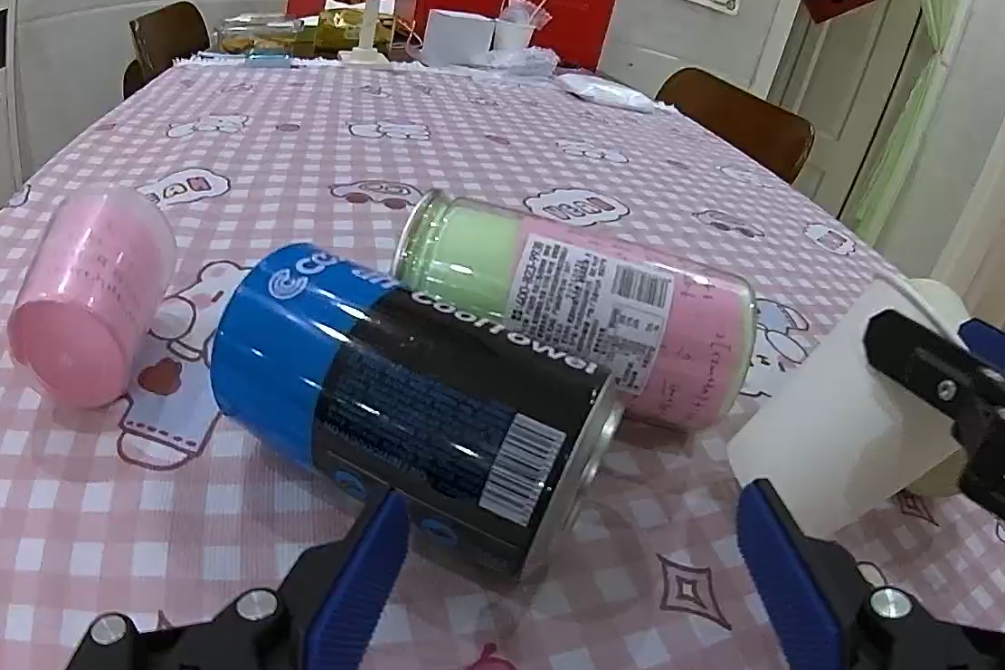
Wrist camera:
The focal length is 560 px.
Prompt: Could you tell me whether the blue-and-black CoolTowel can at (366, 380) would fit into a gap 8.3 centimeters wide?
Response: Yes.

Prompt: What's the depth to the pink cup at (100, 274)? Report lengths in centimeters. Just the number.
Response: 14.1

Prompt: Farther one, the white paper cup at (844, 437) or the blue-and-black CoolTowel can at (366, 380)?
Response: white paper cup

